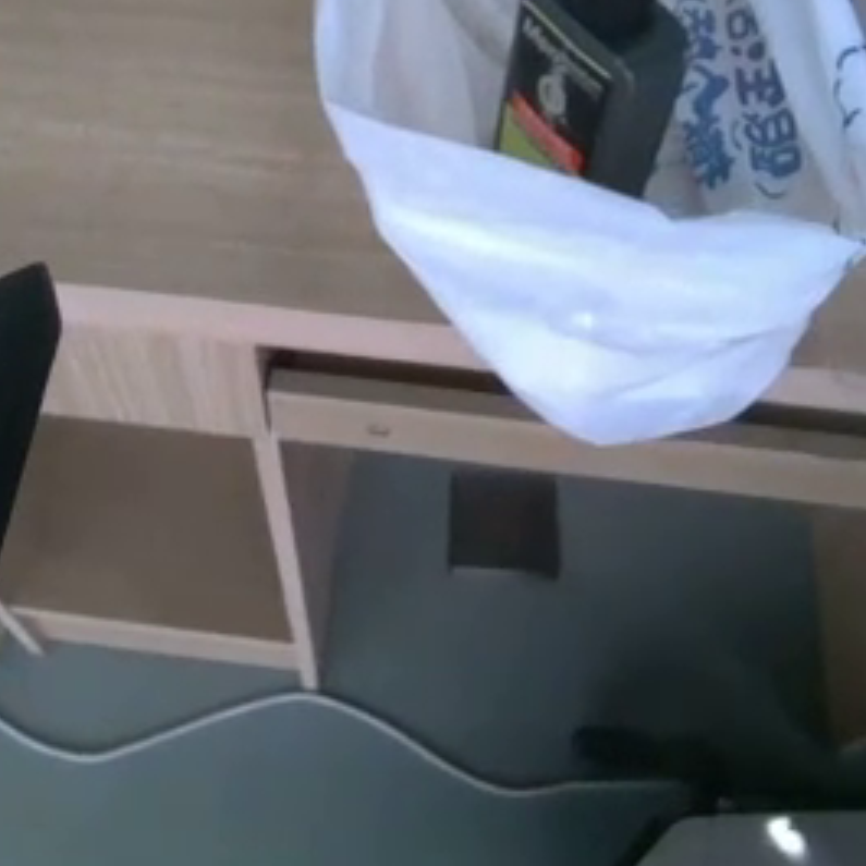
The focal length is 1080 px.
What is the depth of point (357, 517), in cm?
112.8
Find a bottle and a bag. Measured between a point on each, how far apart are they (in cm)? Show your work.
Bottle: pixel (599, 57), depth ≈ 37.7 cm
Bag: pixel (635, 305), depth ≈ 35.7 cm
Offset in the image plane ≈ 8.8 cm
Depth offset = 37.7 - 35.7 = 2.0 cm
Distance = √(offset in the image plane² + depth offset²) = √(8.8² + 2.0²) = 9.0 cm
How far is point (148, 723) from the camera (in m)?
1.017
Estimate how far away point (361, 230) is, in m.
0.451
